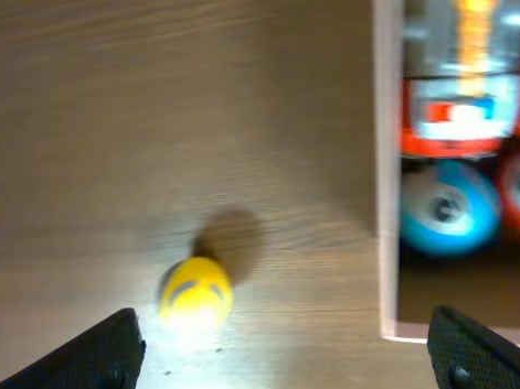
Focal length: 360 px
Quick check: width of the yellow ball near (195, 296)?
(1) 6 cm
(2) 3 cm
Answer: (1)
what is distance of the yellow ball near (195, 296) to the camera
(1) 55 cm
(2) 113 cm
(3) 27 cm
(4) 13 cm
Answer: (3)
